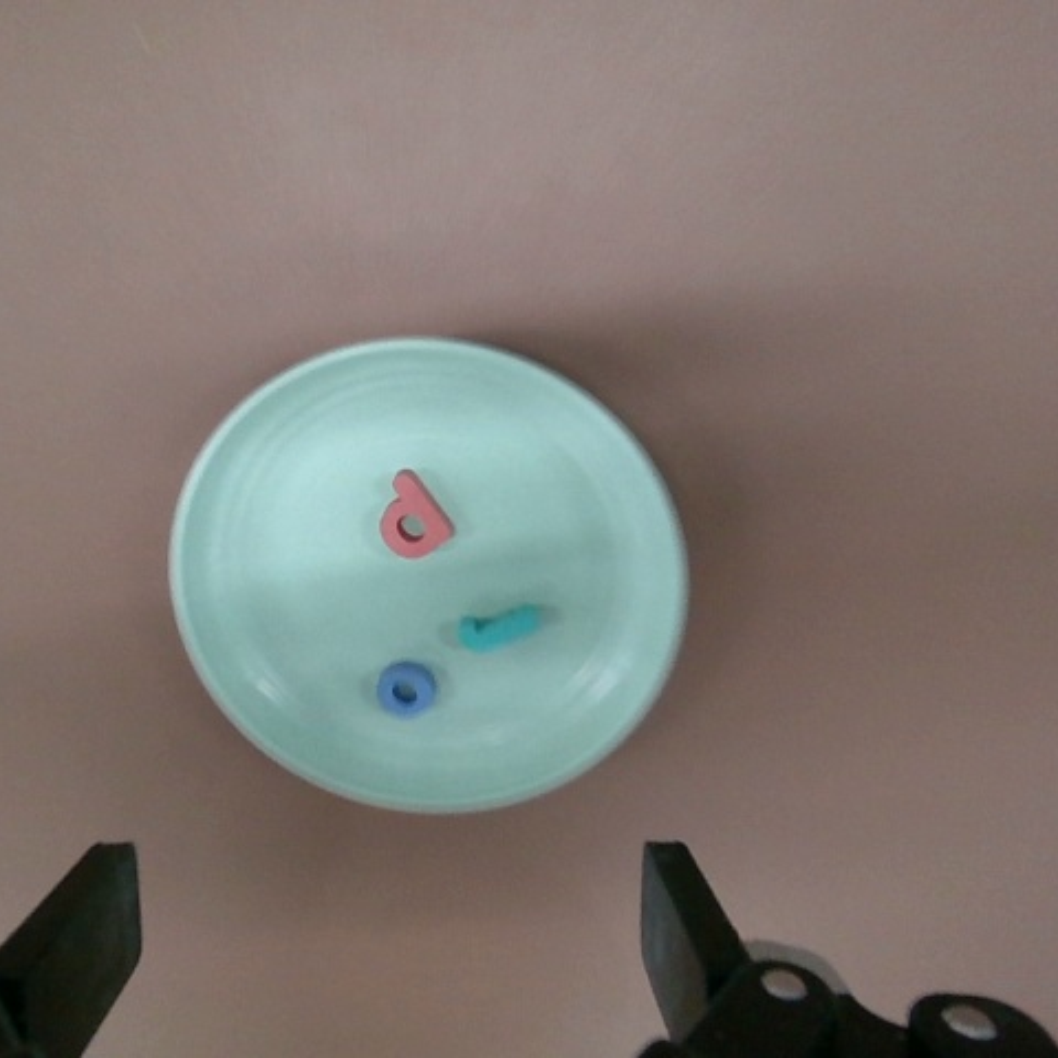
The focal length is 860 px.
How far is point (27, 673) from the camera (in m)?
0.39
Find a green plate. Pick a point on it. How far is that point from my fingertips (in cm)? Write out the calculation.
Where the fingertips would meet: pixel (394, 861), depth ≈ 16.4 cm
Green plate: pixel (296, 605), depth ≈ 36.2 cm
Forward = object depth - fingertip depth = 36.2 - 16.4 = 19.8 cm
Right of the fingertips ≈ -5.4 cm
Down from the fingertips ≈ -3.4 cm
Distance = √(forward² + right² + down²) = √(19.8² + (-5.4)² + (-3.4)²) = 20.8 cm
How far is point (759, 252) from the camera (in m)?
0.31
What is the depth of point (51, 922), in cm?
12.1
